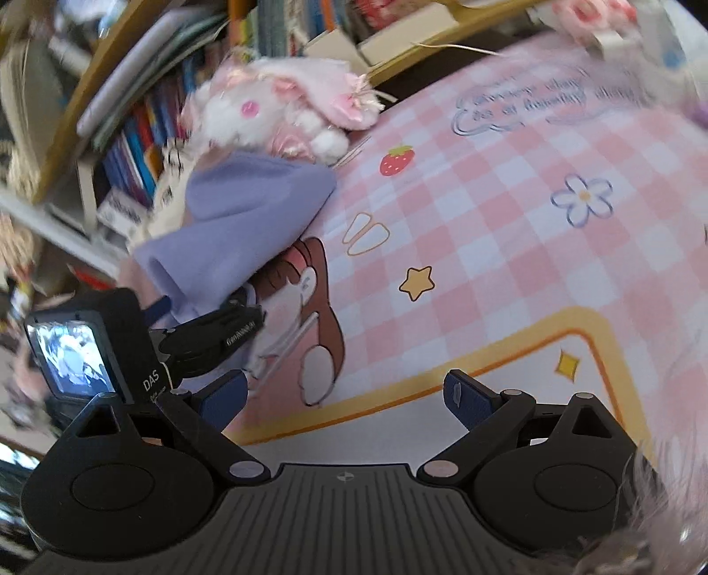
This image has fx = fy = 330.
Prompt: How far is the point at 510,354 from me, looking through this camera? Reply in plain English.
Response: From where the picture was taken, the point at 510,354 is about 156mm away.

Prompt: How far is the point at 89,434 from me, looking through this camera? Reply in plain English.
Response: From where the picture was taken, the point at 89,434 is about 61mm away.

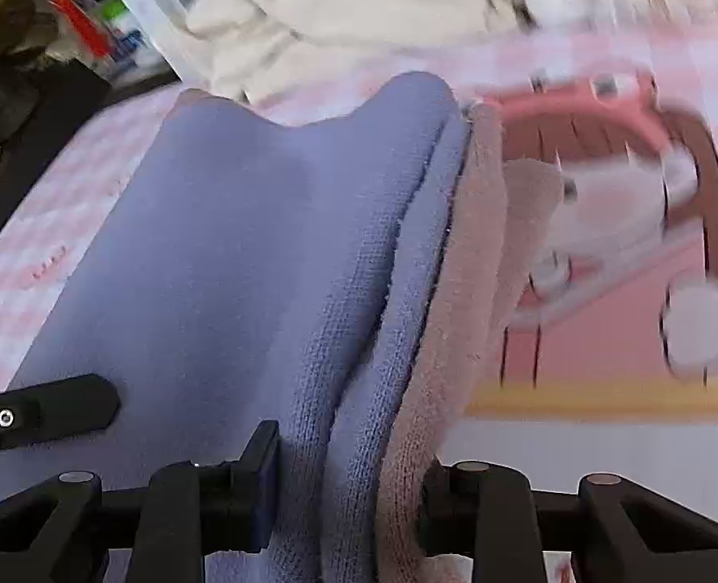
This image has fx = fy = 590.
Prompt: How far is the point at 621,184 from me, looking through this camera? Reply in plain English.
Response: From where the picture was taken, the point at 621,184 is about 267mm away.

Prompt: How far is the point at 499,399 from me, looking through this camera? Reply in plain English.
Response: From where the picture was taken, the point at 499,399 is about 227mm away.

